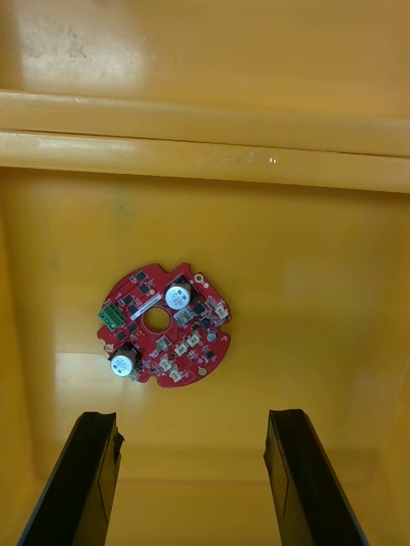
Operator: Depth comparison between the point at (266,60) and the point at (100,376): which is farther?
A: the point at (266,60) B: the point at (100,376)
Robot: B
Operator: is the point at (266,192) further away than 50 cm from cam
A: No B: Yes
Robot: A
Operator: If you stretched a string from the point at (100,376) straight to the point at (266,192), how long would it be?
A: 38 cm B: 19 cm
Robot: B
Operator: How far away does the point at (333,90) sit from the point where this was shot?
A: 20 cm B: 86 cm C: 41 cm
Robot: A
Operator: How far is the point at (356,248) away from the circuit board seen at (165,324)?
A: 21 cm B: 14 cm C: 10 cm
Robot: B
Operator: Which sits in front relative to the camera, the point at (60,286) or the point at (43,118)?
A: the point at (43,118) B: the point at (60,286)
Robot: A
